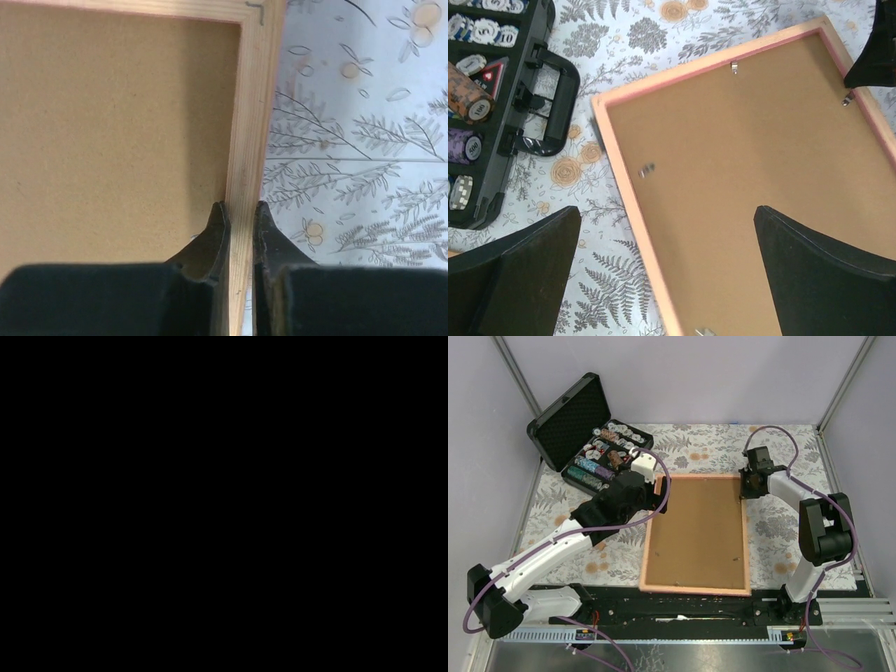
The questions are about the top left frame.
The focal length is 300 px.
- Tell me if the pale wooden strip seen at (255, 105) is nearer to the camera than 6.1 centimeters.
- nope
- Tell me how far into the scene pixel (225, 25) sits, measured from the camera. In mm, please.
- 135 millimeters
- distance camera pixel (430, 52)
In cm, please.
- 14.6 centimeters
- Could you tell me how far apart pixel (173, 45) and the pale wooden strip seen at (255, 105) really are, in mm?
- 48 millimeters
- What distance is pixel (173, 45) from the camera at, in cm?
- 14.4 centimeters
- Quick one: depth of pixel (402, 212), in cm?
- 17.7 centimeters
